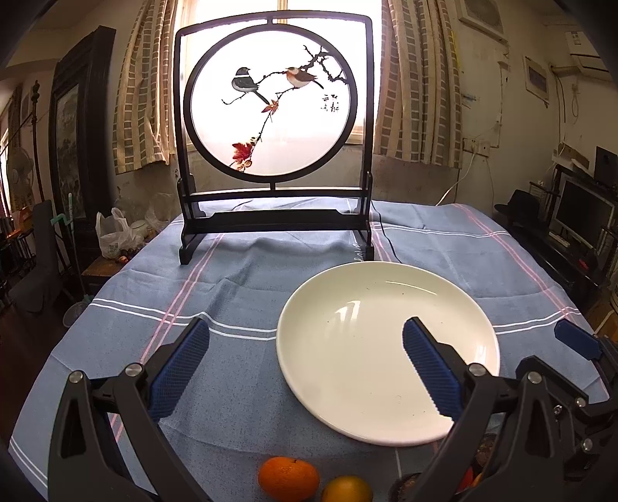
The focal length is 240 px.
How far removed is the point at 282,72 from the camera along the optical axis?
311 millimetres

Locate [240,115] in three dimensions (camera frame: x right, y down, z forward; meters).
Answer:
(-0.110, -0.234, 0.340)

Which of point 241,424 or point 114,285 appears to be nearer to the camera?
point 241,424

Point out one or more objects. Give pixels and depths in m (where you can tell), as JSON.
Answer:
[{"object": "yellow-orange fruit", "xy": [346, 489]}, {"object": "bird-painted screen", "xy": [272, 104], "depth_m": 0.339}, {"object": "mandarin", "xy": [288, 478]}]

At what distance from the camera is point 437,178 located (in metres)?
1.024

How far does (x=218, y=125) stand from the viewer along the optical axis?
13.50 inches

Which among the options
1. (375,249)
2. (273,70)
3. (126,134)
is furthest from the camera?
(126,134)

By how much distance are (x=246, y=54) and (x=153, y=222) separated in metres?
1.058

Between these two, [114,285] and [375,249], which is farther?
[375,249]

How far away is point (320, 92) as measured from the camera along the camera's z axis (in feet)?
1.103

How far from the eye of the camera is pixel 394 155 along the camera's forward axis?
0.882 m

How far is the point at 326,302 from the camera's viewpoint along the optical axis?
0.974ft

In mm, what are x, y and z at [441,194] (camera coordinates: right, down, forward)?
(703, -309, 1060)

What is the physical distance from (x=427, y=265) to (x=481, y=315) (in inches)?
6.59

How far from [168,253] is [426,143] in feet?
3.231

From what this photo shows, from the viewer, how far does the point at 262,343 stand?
0.256m

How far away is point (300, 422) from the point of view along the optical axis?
174 mm

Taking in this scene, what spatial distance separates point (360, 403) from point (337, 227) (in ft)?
1.069
